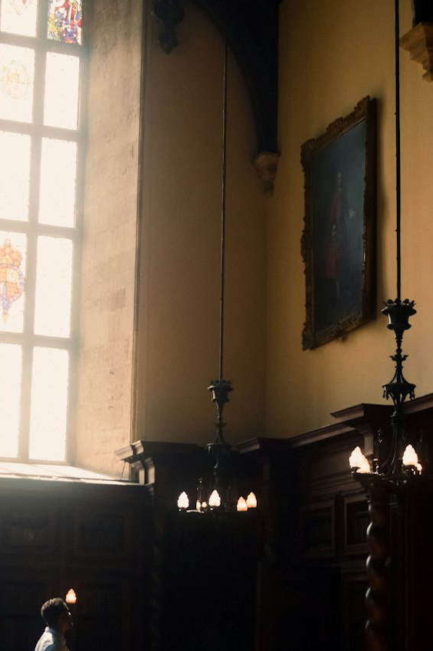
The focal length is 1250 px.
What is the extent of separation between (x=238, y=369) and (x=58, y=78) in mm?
3975

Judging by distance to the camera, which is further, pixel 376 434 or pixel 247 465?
pixel 247 465

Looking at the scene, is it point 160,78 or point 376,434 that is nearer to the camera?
point 376,434

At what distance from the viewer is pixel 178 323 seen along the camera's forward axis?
13.3 meters

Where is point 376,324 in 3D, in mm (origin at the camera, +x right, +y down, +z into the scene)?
(1439, -7, 11380)

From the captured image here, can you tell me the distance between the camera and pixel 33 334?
13.6 meters

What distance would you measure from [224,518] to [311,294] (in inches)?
94.4

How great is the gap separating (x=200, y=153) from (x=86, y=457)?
3.52m

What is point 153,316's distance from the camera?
43.2 feet

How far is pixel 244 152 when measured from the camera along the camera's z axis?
13.9 meters

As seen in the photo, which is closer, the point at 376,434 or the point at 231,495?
the point at 376,434

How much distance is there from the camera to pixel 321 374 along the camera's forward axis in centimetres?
1232

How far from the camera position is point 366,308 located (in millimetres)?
11425

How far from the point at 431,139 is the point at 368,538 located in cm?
339

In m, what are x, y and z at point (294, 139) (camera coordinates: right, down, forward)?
(0.83, -1.96, 13.46)

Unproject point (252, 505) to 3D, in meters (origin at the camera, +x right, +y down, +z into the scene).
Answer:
(0.30, 1.47, 10.21)

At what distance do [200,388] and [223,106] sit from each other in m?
3.05

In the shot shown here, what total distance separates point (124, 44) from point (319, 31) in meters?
2.24

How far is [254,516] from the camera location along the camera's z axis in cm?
1253

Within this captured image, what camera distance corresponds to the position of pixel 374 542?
10.3 meters

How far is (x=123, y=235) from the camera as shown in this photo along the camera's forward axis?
13.4m
